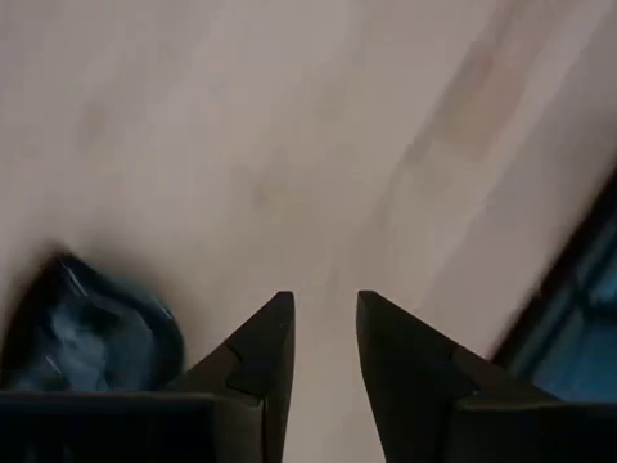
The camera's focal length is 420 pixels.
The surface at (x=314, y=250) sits 24.9 cm from the camera.
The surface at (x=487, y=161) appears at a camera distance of 25.3 cm.
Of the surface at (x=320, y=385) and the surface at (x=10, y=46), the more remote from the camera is the surface at (x=320, y=385).
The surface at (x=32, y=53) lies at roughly 20.4 cm from the camera.
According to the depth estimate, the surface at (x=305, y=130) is 24.0 cm from the camera.
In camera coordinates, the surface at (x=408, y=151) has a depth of 24.9 cm.
